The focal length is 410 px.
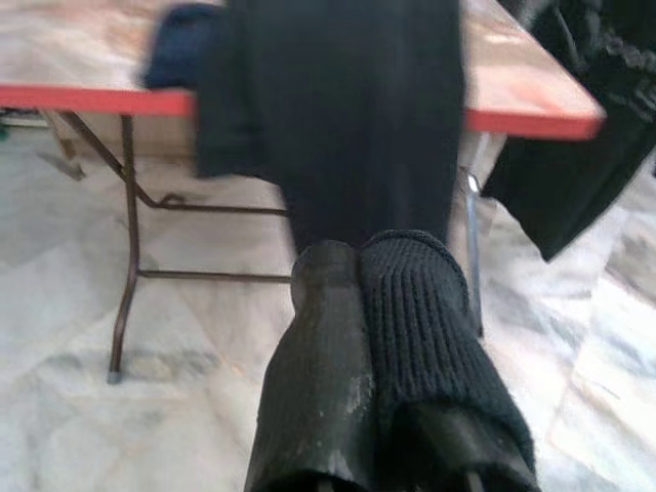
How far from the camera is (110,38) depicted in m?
0.300

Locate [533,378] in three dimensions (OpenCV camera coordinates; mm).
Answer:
(471, 304, 934)

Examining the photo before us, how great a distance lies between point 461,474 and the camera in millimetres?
69

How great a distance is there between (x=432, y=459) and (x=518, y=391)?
973 millimetres

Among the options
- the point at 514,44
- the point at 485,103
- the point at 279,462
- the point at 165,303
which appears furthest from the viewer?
the point at 165,303

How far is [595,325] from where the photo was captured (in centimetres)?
104.3

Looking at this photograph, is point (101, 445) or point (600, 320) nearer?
point (101, 445)

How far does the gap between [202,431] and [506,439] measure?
866 mm

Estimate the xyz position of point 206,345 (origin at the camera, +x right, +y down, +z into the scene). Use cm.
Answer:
(-27.8, 23.1, 95.0)

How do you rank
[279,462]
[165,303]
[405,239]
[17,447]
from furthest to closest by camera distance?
1. [165,303]
2. [17,447]
3. [405,239]
4. [279,462]

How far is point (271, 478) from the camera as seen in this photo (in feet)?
0.239

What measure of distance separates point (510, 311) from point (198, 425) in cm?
79.4

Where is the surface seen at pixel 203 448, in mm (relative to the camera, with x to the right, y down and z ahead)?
(-241, 396, 799)

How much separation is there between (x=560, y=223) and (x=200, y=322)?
34.08 inches

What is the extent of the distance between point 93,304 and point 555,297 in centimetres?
118.7

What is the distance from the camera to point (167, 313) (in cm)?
100.5

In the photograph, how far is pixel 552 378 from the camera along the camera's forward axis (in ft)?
3.073

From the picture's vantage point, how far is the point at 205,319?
1.001 metres

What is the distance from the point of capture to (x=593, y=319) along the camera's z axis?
1055 millimetres

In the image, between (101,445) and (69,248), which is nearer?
(101,445)

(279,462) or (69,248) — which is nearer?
(279,462)

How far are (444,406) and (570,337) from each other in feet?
3.677

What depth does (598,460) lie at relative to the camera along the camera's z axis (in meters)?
0.819
